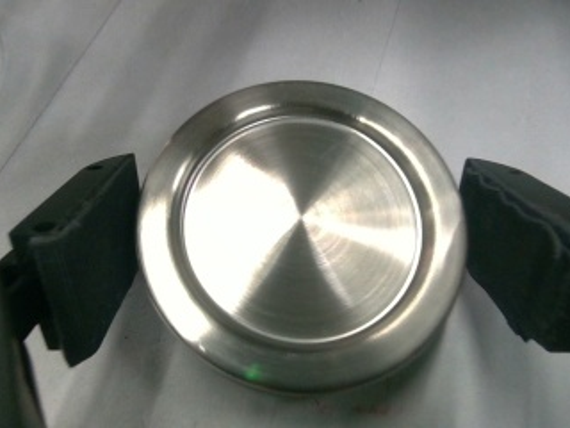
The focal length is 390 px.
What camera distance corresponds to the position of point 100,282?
7.3 cm

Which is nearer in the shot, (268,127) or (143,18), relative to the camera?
(268,127)

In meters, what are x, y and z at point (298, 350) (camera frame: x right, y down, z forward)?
(0.002, 0.024, 0.067)

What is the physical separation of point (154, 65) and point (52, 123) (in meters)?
0.04

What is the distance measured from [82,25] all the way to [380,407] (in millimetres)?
143

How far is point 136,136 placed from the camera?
0.359 feet

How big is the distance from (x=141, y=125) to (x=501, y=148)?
0.11m

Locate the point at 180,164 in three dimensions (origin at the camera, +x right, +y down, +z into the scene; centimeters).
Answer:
(-2.2, -1.0, 8.0)

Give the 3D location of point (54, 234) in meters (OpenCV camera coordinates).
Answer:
(-0.038, 0.003, 0.062)

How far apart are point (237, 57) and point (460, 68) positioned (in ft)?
0.23

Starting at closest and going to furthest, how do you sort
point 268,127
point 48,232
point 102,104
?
point 48,232
point 268,127
point 102,104

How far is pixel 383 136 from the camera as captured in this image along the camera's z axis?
0.09m

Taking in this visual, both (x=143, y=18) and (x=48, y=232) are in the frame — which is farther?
(x=143, y=18)

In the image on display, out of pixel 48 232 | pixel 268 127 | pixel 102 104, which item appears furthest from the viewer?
pixel 102 104

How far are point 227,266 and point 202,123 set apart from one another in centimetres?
3.2

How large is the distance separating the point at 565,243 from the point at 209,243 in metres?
0.06

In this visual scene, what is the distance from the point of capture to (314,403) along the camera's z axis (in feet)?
0.27

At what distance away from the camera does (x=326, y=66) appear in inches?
4.80

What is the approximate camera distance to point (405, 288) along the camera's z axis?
2.88 inches

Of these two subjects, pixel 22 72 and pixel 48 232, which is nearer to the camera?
pixel 48 232

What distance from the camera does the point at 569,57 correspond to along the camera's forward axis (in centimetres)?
13.0

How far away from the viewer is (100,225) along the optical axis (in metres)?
0.07

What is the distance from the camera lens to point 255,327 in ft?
0.23
